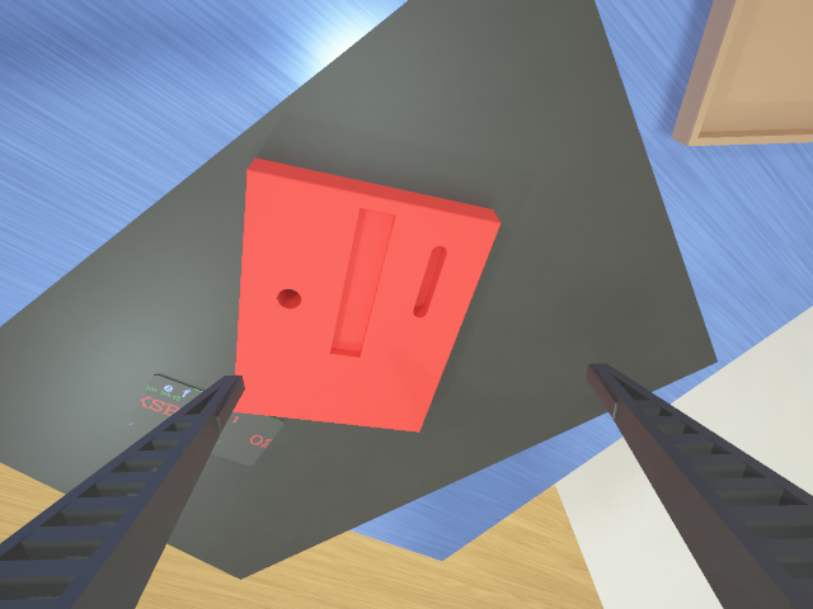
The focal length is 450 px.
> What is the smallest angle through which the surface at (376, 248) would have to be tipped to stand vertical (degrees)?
90°.
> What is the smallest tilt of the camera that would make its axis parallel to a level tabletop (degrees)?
56°.
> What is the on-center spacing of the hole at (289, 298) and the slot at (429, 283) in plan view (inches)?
2.8 inches.
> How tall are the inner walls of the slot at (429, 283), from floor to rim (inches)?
0.4 inches.
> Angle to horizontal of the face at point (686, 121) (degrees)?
90°.
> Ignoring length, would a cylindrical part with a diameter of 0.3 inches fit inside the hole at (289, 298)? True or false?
True.
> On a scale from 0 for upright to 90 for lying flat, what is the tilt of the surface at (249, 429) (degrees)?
90°.
